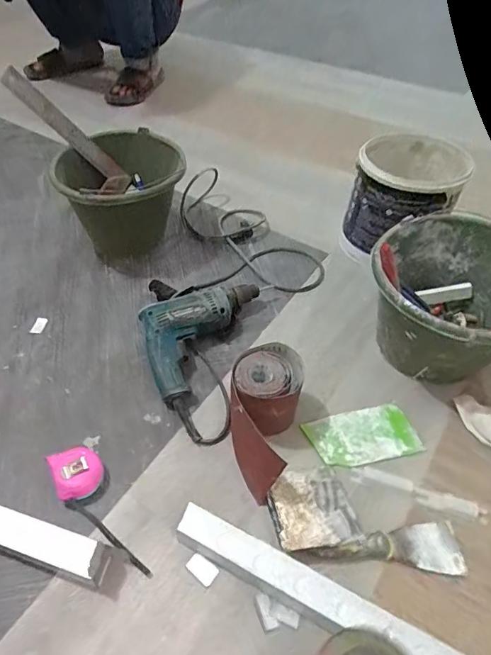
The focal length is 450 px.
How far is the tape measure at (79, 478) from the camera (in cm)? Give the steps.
Edges: (52, 481), (104, 465)
Physical size parallel to the image plane: about 7.3 cm
Size in the image = sqrt((104 - 52)^2 + (481 - 465)^2) = 54 px
Depth = focal length * physical size / size in the image = 450 * 7.3 / 54 = 60.8 cm
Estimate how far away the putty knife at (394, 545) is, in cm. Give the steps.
Edges: (297, 553), (463, 554)
Physical size parallel to the image plane: about 19.8 cm
Size in the image = sqrt((463 - 297)^2 + (554 - 553)^2) = 166 px
Depth = focal length * physical size / size in the image = 450 * 19.8 / 166 = 53.7 cm
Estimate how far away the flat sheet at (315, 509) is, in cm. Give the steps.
Edges: (287, 469), (312, 549)
Physical size parallel to the image plane: about 10.7 cm
Size in the image = sqrt((312 - 287)^2 + (549 - 469)^2) = 84 px
Depth = focal length * physical size / size in the image = 450 * 10.7 / 84 = 57.3 cm
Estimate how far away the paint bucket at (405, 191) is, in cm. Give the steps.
Edges: (355, 167), (474, 167)
Physical size parallel to the image plane: about 21.9 cm
Size in the image = 474 - 355 = 119 px
Depth = focal length * physical size / size in the image = 450 * 21.9 / 119 = 82.8 cm
